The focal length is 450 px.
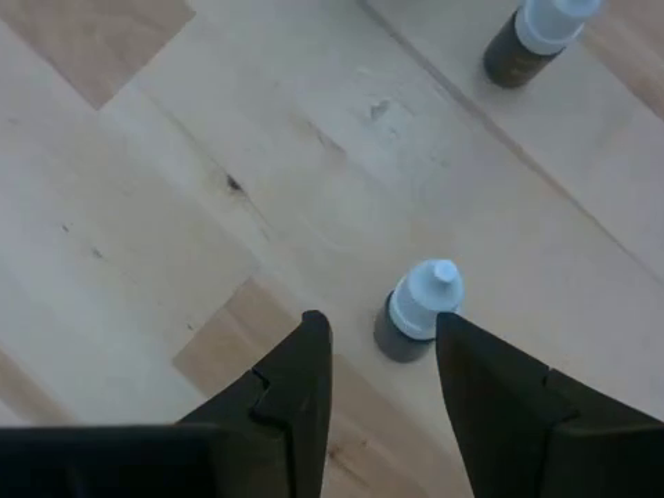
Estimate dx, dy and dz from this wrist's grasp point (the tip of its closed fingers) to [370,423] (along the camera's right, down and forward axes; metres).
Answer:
(0.000, 0.039, 0.039)

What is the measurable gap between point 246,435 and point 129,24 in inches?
6.16

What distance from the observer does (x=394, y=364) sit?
0.491 ft

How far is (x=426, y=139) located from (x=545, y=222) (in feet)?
0.17

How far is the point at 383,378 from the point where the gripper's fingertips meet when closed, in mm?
47

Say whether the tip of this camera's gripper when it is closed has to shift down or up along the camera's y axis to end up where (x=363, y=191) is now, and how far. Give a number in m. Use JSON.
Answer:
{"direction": "up", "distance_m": 0.039}

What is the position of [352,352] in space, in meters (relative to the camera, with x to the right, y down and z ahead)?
(0.007, 0.034, 0.149)

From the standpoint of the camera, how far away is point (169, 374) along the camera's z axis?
0.482ft

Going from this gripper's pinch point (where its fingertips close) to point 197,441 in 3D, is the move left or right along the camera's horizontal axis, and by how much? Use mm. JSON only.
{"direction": "left", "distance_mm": 24}

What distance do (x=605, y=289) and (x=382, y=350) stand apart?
81 millimetres

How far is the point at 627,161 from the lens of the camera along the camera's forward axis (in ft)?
0.51

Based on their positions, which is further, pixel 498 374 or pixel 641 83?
pixel 641 83

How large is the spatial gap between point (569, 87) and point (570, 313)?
8.0cm

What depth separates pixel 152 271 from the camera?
148mm

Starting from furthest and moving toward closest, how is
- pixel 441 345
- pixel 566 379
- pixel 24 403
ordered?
pixel 24 403
pixel 441 345
pixel 566 379

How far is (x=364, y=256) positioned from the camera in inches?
5.95

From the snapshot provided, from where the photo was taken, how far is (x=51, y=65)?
15.1 cm

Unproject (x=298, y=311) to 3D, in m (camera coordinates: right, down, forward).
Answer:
(-0.011, 0.021, 0.149)

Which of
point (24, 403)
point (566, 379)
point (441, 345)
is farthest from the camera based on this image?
point (24, 403)

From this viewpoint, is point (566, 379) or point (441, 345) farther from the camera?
point (441, 345)

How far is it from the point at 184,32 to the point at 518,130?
120mm

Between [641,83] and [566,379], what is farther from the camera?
[641,83]

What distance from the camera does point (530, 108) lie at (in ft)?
0.51

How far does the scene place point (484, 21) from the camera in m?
0.16

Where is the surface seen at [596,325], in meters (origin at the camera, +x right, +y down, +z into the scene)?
(0.092, 0.027, 0.153)

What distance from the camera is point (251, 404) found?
63 mm

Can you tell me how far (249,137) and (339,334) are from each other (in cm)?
7.3
